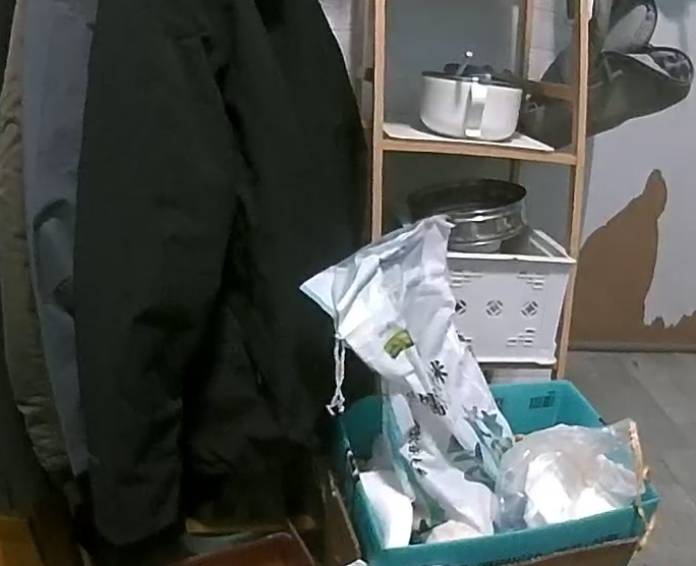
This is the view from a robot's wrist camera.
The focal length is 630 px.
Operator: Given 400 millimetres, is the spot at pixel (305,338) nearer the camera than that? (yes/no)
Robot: No.
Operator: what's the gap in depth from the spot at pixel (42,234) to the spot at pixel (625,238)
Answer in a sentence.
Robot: With the spot at pixel (42,234) set to zero depth, the spot at pixel (625,238) sits at 1179 millimetres.
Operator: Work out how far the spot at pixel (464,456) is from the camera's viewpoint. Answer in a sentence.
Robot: The camera sees the spot at pixel (464,456) at a depth of 675 millimetres.
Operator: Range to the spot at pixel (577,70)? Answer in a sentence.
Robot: Relative to the camera, the spot at pixel (577,70) sits at a depth of 819 millimetres.
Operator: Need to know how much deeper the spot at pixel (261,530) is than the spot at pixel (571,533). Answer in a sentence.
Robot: From the viewpoint, the spot at pixel (261,530) is farther than the spot at pixel (571,533) by approximately 270 millimetres.
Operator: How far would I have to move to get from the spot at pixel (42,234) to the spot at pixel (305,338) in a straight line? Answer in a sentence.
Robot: The direct distance between the spot at pixel (42,234) and the spot at pixel (305,338) works out to 300 millimetres.
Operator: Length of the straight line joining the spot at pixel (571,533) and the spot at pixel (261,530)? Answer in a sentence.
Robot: The 3D distance between the spot at pixel (571,533) and the spot at pixel (261,530) comes to 479 millimetres.
